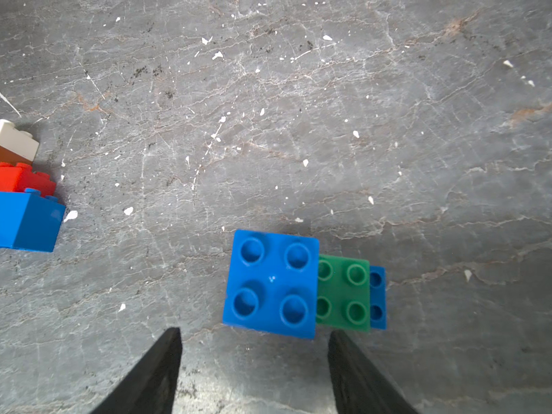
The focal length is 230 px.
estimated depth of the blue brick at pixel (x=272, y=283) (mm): 80
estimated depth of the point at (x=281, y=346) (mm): 162
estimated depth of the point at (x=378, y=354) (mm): 161
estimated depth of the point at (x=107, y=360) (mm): 158
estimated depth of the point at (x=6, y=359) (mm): 157
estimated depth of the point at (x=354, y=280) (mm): 115
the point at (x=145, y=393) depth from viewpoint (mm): 67
